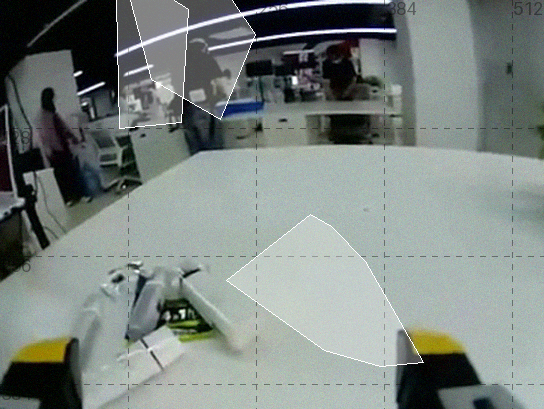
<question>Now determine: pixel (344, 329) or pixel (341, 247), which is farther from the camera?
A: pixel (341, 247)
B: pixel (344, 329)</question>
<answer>A</answer>
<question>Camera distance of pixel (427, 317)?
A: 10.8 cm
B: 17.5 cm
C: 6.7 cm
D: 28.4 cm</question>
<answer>D</answer>
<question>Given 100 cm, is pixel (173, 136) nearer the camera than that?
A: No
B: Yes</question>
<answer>A</answer>
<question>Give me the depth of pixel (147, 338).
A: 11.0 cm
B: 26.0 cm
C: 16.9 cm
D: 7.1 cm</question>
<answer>B</answer>
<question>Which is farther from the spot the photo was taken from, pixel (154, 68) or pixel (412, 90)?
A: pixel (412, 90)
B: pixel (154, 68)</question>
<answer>B</answer>
